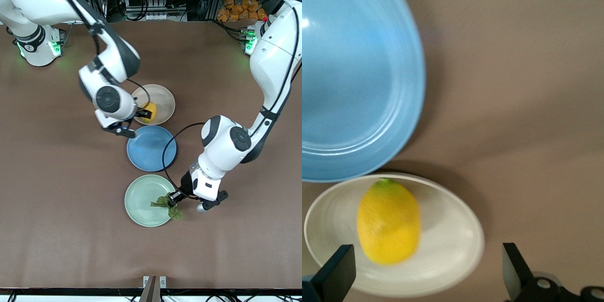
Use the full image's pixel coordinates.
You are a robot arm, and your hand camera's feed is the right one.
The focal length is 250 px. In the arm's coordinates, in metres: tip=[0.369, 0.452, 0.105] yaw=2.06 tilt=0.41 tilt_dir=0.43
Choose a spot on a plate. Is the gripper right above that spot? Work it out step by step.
Plate: at (451, 251)
Spot straight below the gripper: (436, 162)
Gap right in the picture ≈ 0.016 m
Gap up in the picture ≈ -0.124 m
Picture right, in the arm's axes = (cos(yaw), sin(yaw)) = (cos(2.06), sin(2.06)) = (-0.470, 0.883)
Picture up, in the arm's axes = (-sin(yaw), cos(yaw)) = (-0.883, -0.470)
Move = gap right × picture right + gap up × picture up = 0.016 × (-0.470, 0.883) + (-0.124) × (-0.883, -0.470) = (0.102, 0.072) m
New position = tip + move = (0.369, 0.452) + (0.102, 0.072) = (0.471, 0.524) m
Length of the move = √(0.102² + 0.072²) = 0.125 m
Lined up (within 0.02 m)? 0.125 ≥ 0.02, so no
